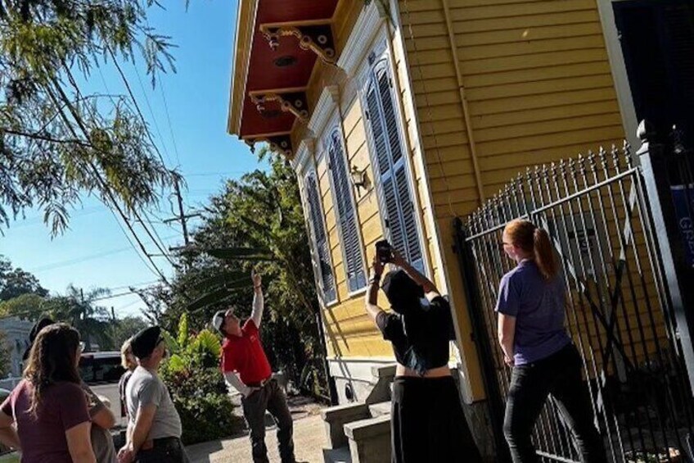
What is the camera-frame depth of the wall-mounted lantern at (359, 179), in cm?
779.5
